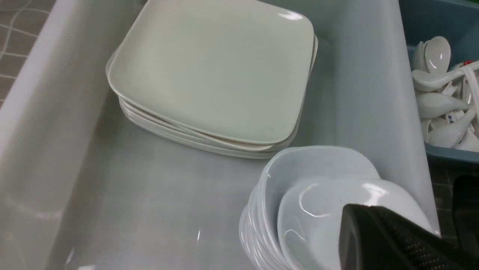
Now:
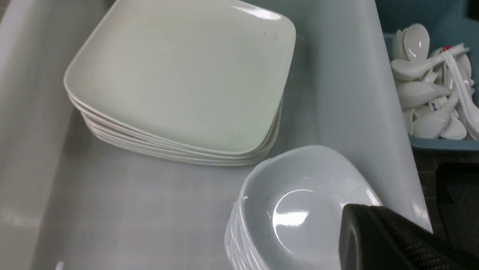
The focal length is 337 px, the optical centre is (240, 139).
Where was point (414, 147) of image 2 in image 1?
[428, 154]
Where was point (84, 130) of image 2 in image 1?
[117, 112]
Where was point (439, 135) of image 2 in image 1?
[453, 148]
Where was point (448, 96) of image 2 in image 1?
[465, 111]
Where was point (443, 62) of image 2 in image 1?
[462, 76]
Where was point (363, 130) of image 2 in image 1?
[380, 133]
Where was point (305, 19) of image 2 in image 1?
[330, 25]
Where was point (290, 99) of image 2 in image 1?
[311, 100]
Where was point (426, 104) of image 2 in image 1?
[443, 116]
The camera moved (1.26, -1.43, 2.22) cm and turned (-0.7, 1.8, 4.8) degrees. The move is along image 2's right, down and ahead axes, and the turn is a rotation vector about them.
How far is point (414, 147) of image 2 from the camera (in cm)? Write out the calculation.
Same point in image 1: (428, 154)
Lens distortion: small
With the camera's turn undone = (428, 154) rotated by (0.7, -1.8, -4.8) degrees = (415, 135)
Shift in y = 135 - 147 = -12 px
Pixels from centre = 135 - 139 = -4 px
Depth = (focal length · move down - pixels from centre · move ahead) / shift = (337 · (-1.43) - (-4) · 2.22) / (-12) = (-481.91 - (-8.88)) / (-12) = -473.03 / (-12) = 39.4 cm
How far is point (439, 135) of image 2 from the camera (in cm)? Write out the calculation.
Same point in image 1: (453, 148)
Lens distortion: small
With the camera's turn undone = (453, 148) rotated by (0.7, -1.8, -4.8) degrees = (438, 127)
Shift in y = 127 - 135 = -8 px, too small to triangulate
Estimated depth ≈ 47.6 cm
